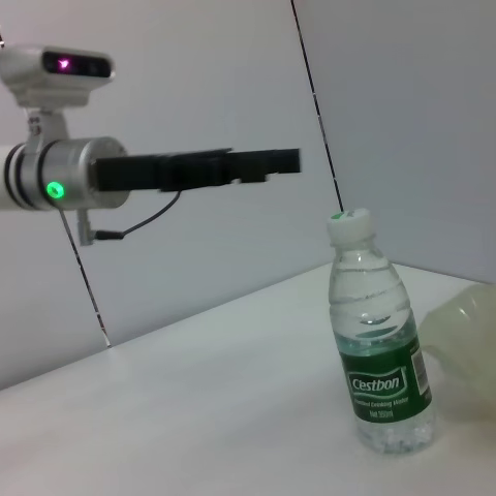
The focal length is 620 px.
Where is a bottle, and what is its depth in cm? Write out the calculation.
Pixel: (374, 326)
Endpoints: (346, 212), (405, 452)
Size in the image = √((405 - 346)² + (452 - 212)²) = 247 px
Actual size ≈ 17.9 cm
Distance from the camera = focal length · actual size / size in the image = 620 · 17.9 / 247 = 44.9 cm
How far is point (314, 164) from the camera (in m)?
0.973
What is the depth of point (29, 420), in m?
0.697
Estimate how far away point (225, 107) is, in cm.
90.0
